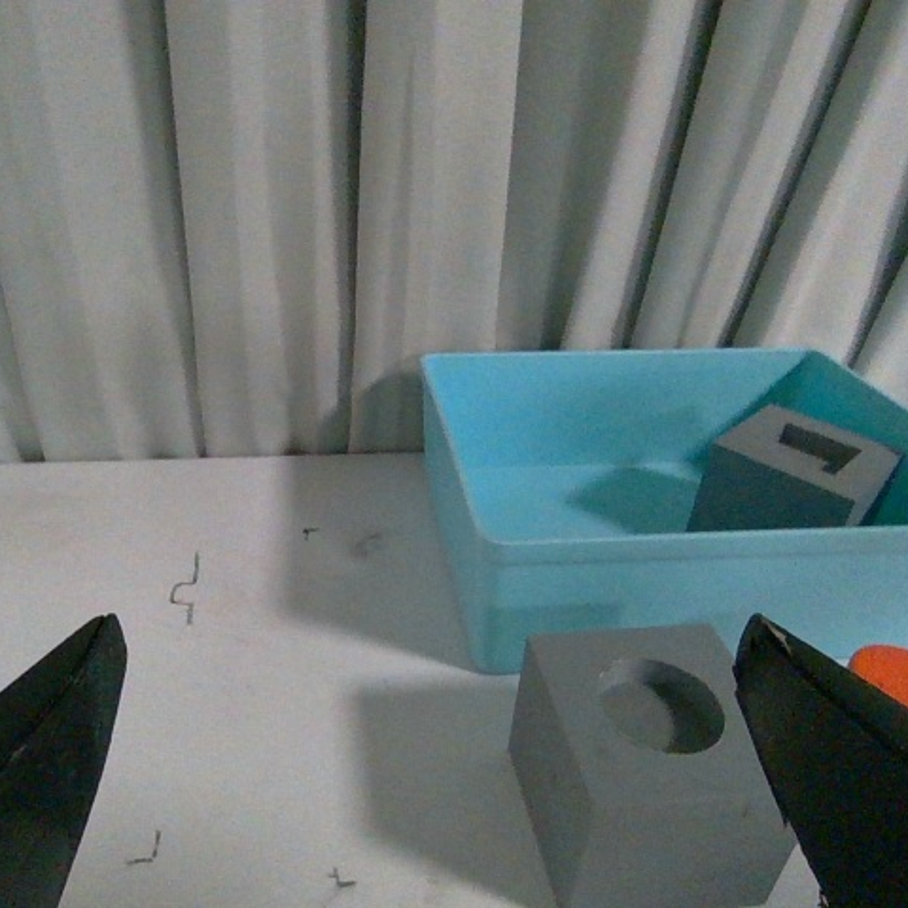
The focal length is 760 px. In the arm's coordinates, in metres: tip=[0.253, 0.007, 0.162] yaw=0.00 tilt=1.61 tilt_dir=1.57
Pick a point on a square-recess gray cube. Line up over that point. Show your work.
Square-recess gray cube: at (646, 793)
Spot straight below the gripper: below the image
Gap right in the image ≈ 0.105 m
Gap up in the image ≈ 0.107 m
Image right, in the arm's axes = (cos(yaw), sin(yaw)) = (cos(0.00), sin(0.00)) = (1.000, 0.000)
Image up, in the arm's axes = (-sin(yaw), cos(yaw)) = (0.000, 1.000)
Move = gap right × image right + gap up × image up = 0.105 × (1.000, 0.000) + 0.107 × (0.000, 1.000) = (0.105, 0.107) m
Target = tip + move = (0.253, 0.007) + (0.105, 0.107) = (0.358, 0.114) m
Length of the move = √(0.105² + 0.107²) = 0.150 m
Lined up before the move (within 0.02 m)? 0.150 ≥ 0.02, so no
